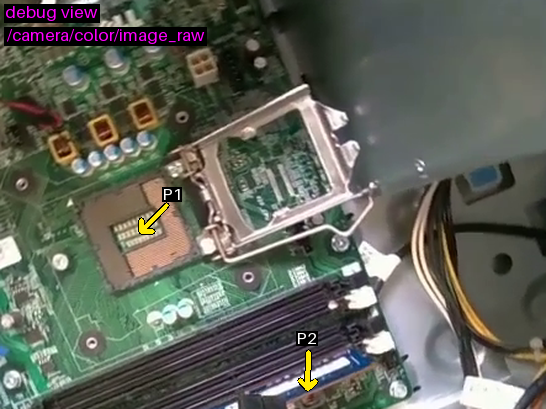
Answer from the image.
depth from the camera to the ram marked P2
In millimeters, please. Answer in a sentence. Seen from the camera, the ram marked P2 lies at a depth of 193mm.
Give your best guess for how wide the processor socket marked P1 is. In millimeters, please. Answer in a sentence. A gripper closing on the processor socket marked P1 needs an opening of about 40mm.
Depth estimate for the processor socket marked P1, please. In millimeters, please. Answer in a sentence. Along the camera's viewing axis, the processor socket marked P1 is 212mm out.
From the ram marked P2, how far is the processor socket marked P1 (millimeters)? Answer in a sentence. The distance separating the ram marked P2 and the processor socket marked P1 is roughly 96mm.
